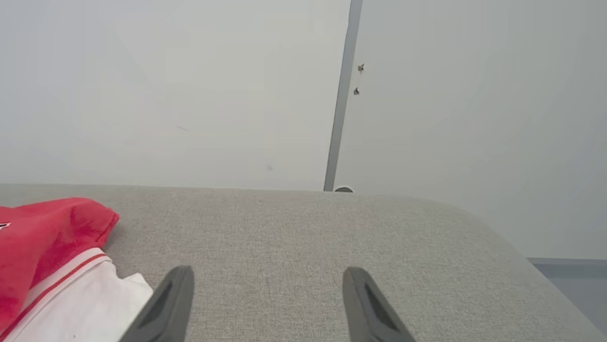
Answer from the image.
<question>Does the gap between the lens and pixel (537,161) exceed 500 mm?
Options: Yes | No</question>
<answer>Yes</answer>
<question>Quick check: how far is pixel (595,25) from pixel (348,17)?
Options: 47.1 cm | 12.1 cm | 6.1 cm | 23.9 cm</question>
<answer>47.1 cm</answer>
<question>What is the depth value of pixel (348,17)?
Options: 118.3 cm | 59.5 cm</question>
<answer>59.5 cm</answer>
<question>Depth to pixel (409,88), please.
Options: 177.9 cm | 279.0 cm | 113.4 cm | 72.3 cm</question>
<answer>72.3 cm</answer>
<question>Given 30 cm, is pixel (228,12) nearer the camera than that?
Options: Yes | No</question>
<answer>No</answer>
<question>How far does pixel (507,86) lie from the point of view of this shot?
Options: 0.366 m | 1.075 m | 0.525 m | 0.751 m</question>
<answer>0.751 m</answer>
